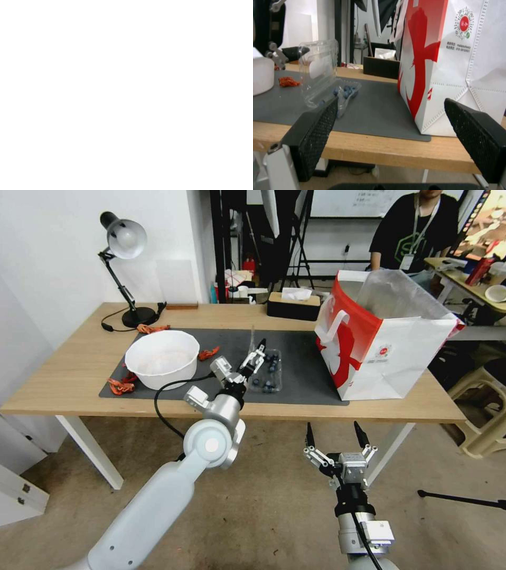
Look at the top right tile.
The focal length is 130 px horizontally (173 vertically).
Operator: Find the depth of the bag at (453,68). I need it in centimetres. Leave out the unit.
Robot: 26.9
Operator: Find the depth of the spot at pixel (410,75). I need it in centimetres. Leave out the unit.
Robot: 36.8
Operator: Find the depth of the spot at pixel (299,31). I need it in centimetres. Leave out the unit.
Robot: 78.4
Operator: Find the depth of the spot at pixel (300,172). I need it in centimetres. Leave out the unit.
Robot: 7.0
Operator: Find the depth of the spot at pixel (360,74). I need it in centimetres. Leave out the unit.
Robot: 75.9
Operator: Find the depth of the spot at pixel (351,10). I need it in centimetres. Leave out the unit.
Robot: 134.5
